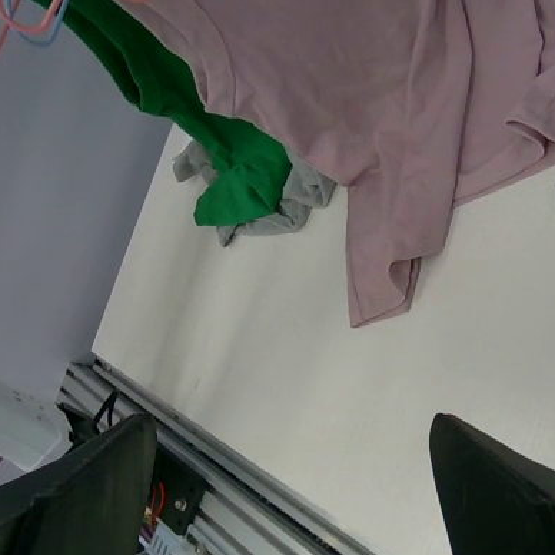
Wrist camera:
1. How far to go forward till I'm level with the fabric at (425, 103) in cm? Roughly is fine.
41 centimetres
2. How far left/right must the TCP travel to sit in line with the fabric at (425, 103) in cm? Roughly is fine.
12 centimetres right
